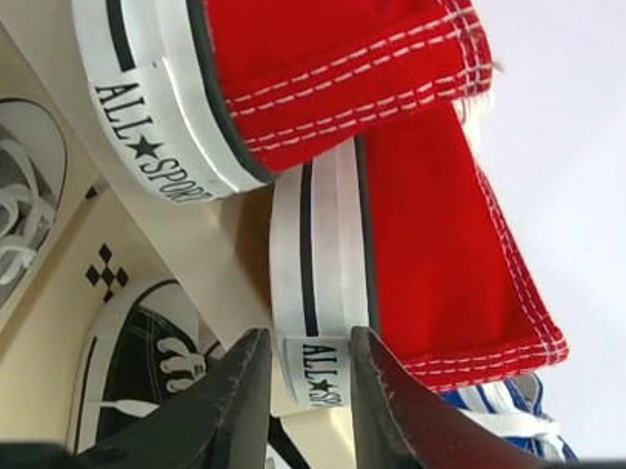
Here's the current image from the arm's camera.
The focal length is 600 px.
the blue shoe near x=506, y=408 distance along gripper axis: 4.5 centimeters
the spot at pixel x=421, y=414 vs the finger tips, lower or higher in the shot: lower
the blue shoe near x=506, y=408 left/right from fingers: 9.1 centimeters right
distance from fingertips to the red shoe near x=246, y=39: 7.2 centimeters
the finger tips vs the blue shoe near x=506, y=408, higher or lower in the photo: higher
